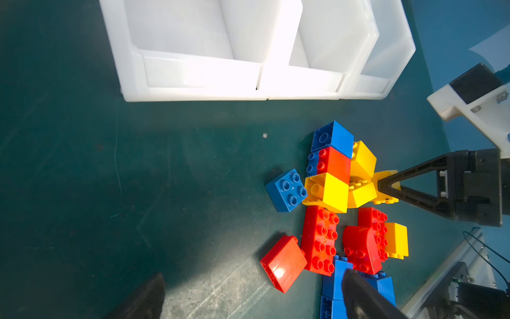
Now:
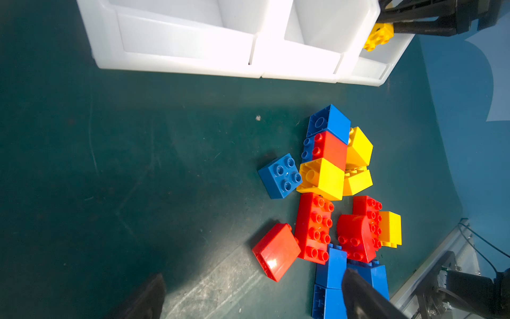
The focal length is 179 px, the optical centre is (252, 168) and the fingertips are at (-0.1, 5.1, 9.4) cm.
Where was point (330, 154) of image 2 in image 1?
[334, 168]
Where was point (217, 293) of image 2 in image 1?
[228, 303]
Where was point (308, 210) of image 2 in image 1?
[313, 223]
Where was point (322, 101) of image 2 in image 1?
[325, 117]
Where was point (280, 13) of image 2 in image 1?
[285, 42]
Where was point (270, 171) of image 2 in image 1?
[277, 186]
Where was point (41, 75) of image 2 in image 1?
[76, 107]
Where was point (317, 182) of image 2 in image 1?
[322, 195]
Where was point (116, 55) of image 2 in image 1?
[141, 90]
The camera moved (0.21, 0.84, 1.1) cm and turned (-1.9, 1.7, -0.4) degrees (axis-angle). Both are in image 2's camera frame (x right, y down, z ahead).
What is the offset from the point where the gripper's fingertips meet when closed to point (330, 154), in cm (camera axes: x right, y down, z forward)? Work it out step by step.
Match in image 1: (334, 168)
Lens distortion: small
Without the rotation = (334, 168) rotated by (1.9, -1.7, 0.4) degrees = (328, 163)
Parallax in y = 163 − 154 = 9 px, too small to triangulate
Depth by eye ≈ 19.4 cm
Right of the camera = (x − centre x) × depth ÷ focal length = (330 − 252) × 19.4 ÷ 179 = 8.5 cm
Down from the camera = (y − centre y) × depth ÷ focal length = (154 − 168) × 19.4 ÷ 179 = -1.5 cm
Offset = (right, down, depth) − fingertips = (8.5, -1.5, 19.4) − (-0.1, 5.1, 9.4) = (8.6, -6.6, 10.0) cm
Would closing now pinch that exact spot? no
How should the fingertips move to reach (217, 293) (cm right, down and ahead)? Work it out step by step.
Match in image 1: (228, 303)
Lens distortion: small
Without the rotation = (228, 303) rotated by (1.9, -1.7, 0.4) degrees = (222, 294)
Parallax in x = 222 − 217 = 5 px, too small to triangulate
Depth by eye ≈ 14.7 cm
Right of the camera ≈ -2.8 cm
Down from the camera ≈ 9.5 cm
Offset = (right, down, depth) − fingertips = (-2.8, 9.5, 14.7) − (-0.1, 5.1, 9.4) = (-2.7, 4.4, 5.3) cm
Would closing now pinch that exact spot? no
